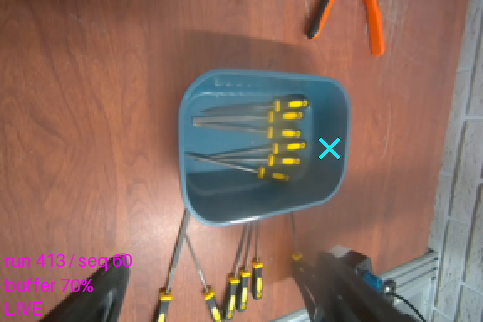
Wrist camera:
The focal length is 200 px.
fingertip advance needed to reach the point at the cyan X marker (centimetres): 21.8
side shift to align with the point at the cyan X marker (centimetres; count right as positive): 16.6
